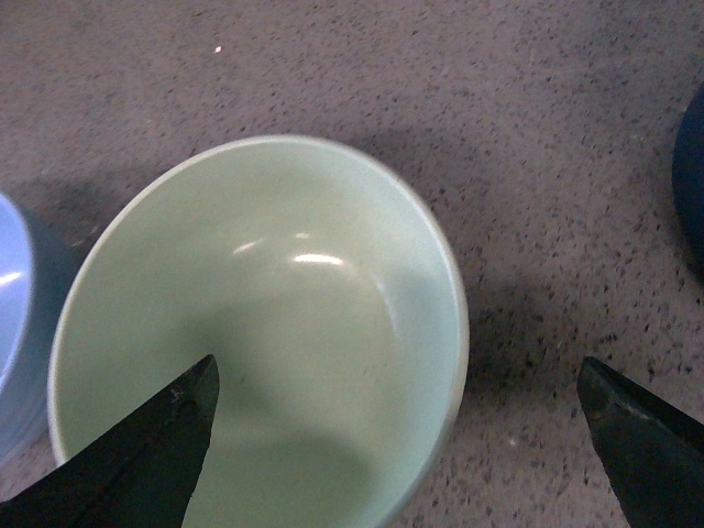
Is the horizontal gap from the blue bowl located at (37, 266) to the right edge bigger than half the image width?
Yes.
If this photo were mirrored side-to-side, on which side of centre would the blue bowl located at (37, 266) be: right or left?
Right.
